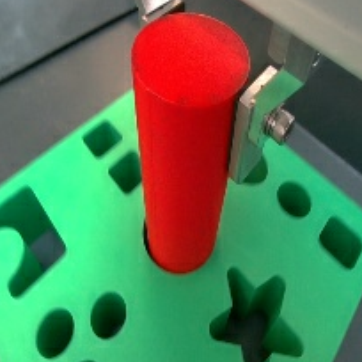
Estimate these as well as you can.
Q1. Check whether the distance from the camera to the star cut-out at <252, 323> is below 40 cm.
A1. Yes.

Q2. Give me the depth of the spot at <73, 25>. Give it in cm.
A2. Approximately 39.0 cm.

Q3. Which has the larger distance to the camera, the spot at <336, 103> or the spot at <24, 45>?
A3. The spot at <24, 45>.

Q4. Could you check which is nearer to the camera, the spot at <279, 299> or the spot at <190, 348>?
A4. The spot at <190, 348>.

Q5. Order the spot at <186, 32> and the spot at <121, 242> by distance to the camera: which is closest?
A5. The spot at <186, 32>.

Q6. What's the distance between the star cut-out at <252, 323> and the spot at <73, 25>? Give it in cm.
A6. Approximately 36.8 cm.

